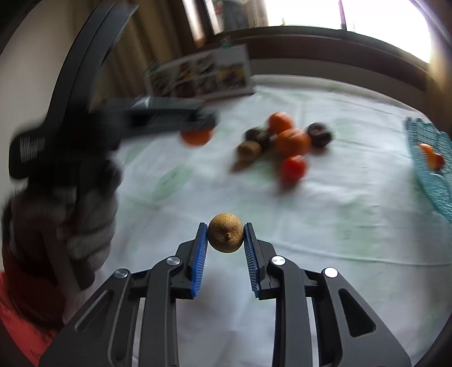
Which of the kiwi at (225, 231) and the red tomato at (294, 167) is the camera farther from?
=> red tomato
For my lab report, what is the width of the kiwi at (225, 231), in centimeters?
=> 2
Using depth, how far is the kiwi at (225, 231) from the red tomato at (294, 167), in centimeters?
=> 11
